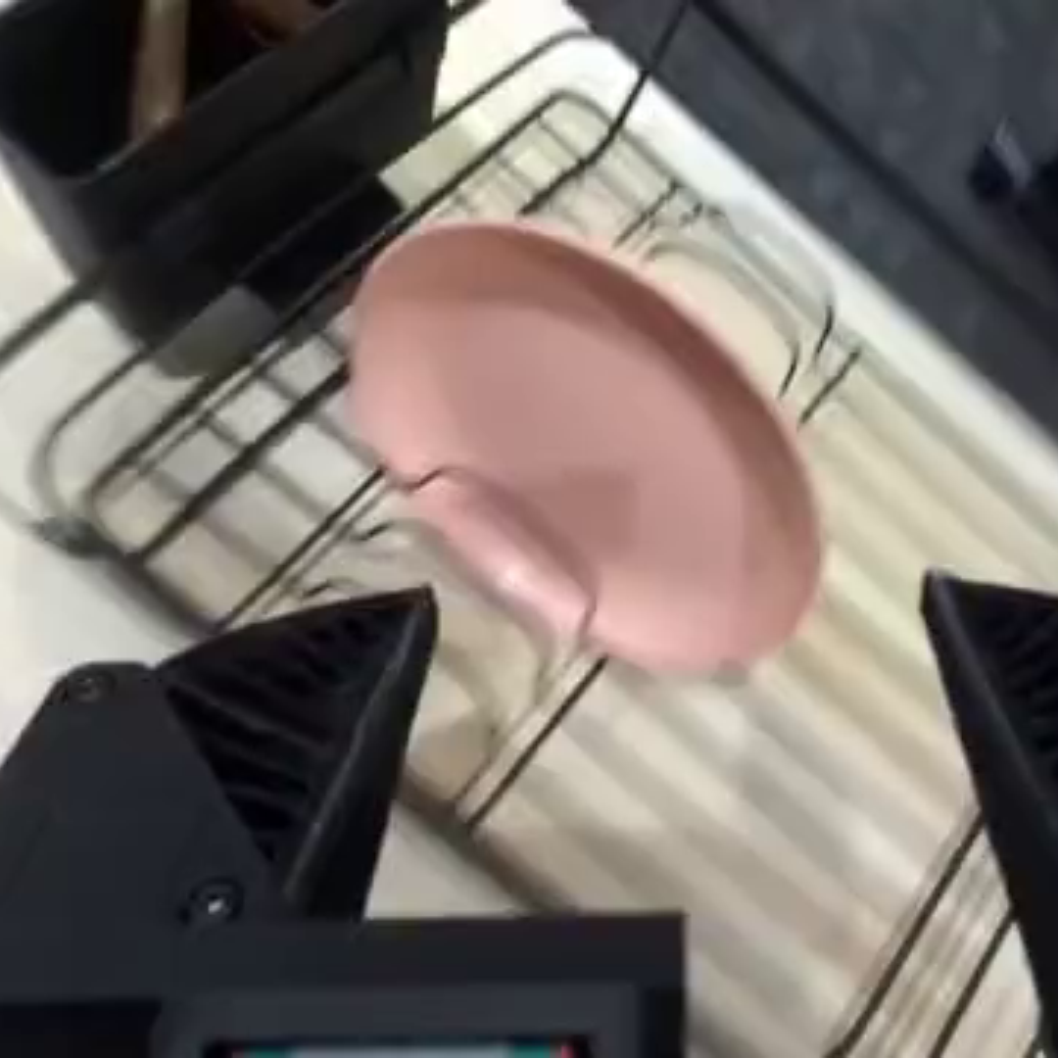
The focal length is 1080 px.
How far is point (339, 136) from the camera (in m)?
0.371
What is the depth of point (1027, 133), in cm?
201.8
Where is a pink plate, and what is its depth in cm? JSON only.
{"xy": [568, 445], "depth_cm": 39.7}
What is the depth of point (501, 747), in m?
0.402
